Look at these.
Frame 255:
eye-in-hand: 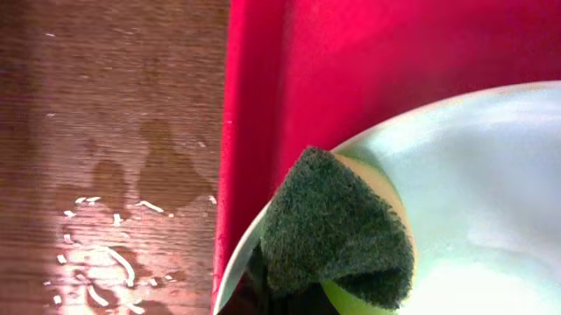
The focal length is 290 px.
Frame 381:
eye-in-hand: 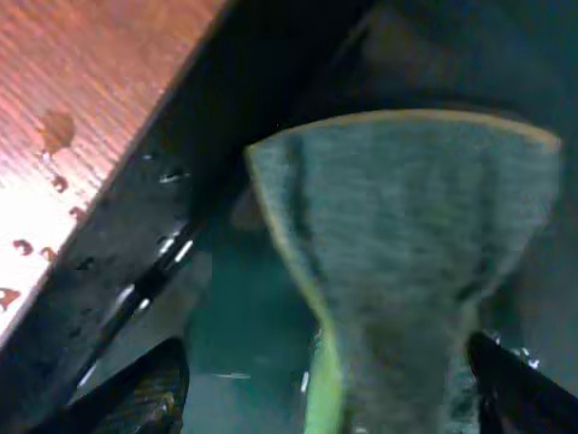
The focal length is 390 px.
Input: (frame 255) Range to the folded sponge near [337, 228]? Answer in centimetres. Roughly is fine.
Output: 7cm.
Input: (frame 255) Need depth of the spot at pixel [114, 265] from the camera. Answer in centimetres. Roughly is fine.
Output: 12cm.
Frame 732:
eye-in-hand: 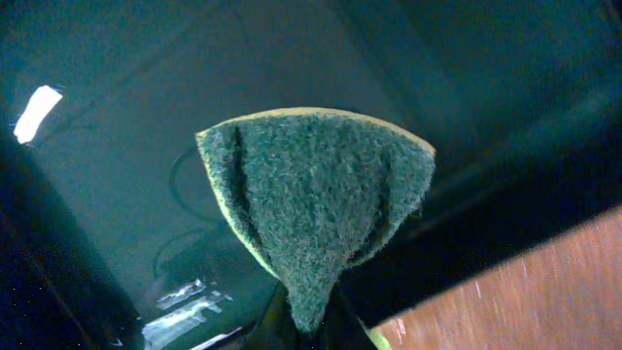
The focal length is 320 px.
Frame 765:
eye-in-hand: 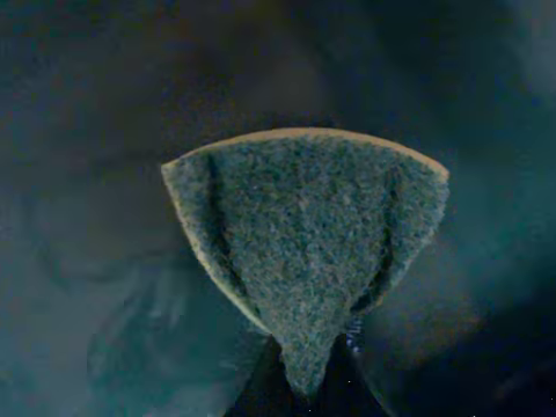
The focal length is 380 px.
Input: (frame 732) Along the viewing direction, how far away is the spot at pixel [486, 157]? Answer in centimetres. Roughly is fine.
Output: 13cm.
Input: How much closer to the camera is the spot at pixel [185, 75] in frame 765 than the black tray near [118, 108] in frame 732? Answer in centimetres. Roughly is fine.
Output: 4cm.
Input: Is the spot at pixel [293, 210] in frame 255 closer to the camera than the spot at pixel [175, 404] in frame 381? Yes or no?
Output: Yes.
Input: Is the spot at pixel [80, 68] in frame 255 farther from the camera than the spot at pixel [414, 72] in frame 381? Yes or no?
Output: Yes.
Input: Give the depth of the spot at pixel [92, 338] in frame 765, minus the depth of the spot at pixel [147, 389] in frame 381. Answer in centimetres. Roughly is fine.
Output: 3cm.
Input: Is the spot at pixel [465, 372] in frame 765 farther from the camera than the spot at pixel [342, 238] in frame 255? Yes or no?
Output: Yes.
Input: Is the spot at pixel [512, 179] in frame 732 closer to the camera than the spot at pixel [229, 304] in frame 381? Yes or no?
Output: No.
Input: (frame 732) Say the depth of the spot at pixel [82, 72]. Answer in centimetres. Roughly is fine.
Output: 13cm.
